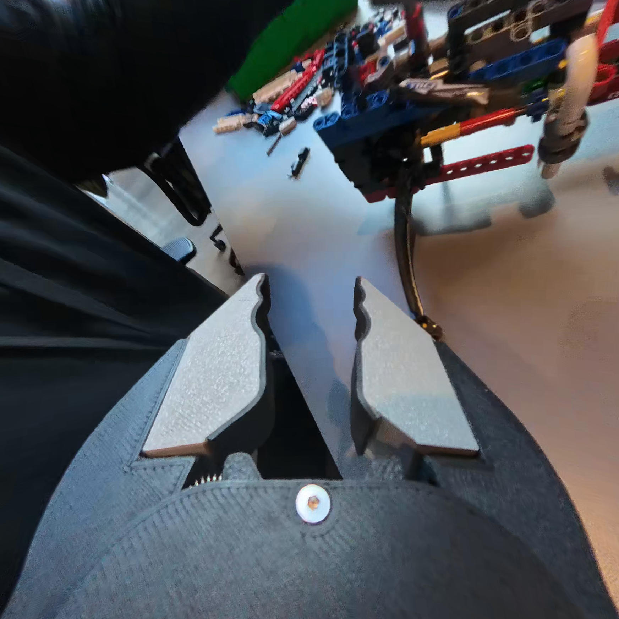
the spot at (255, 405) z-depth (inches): 2.8
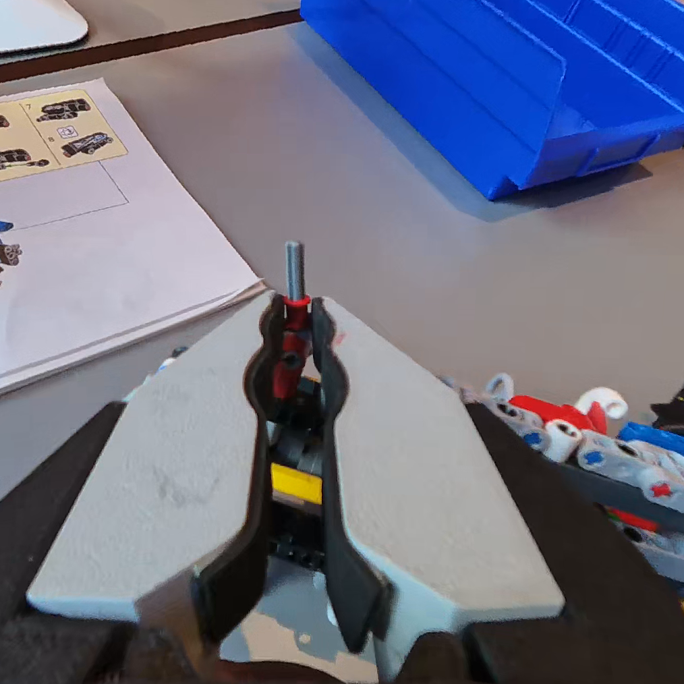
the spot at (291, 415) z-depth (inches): 6.2
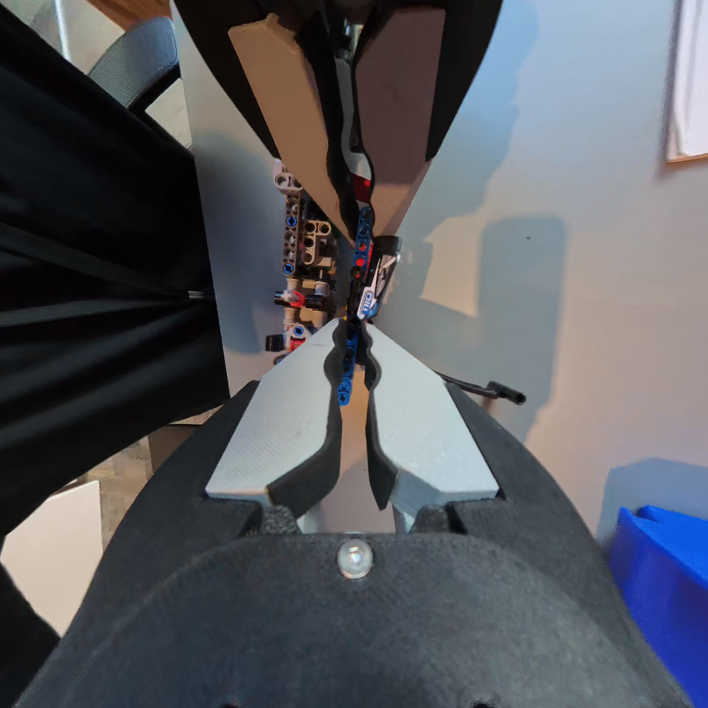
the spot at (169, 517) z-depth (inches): 2.3
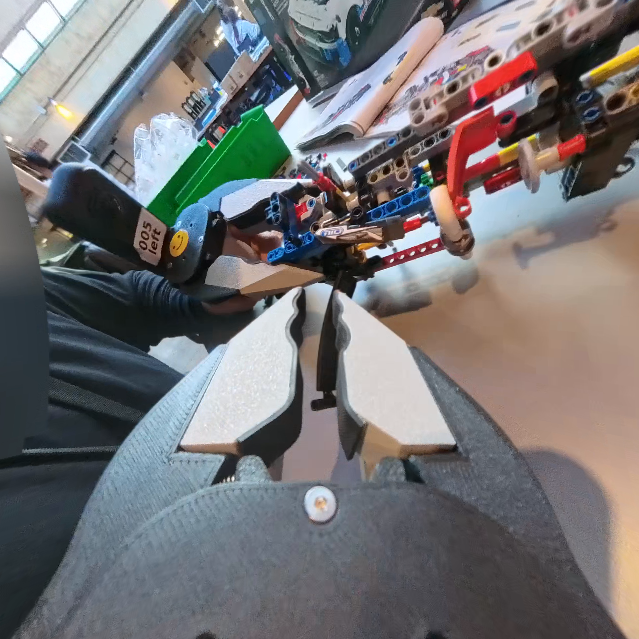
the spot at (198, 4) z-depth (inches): 186.6
